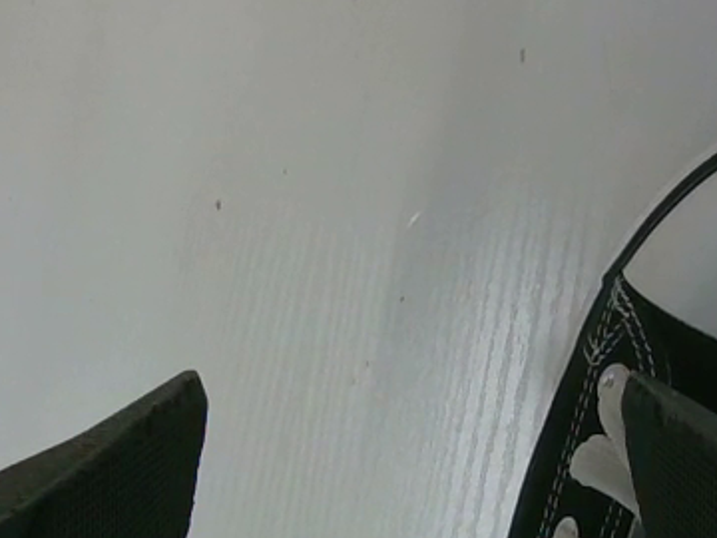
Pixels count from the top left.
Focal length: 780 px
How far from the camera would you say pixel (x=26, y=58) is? 13.6in
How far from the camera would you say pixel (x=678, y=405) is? 4.7in
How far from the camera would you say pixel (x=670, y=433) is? 4.6in
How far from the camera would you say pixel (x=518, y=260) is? 8.7in
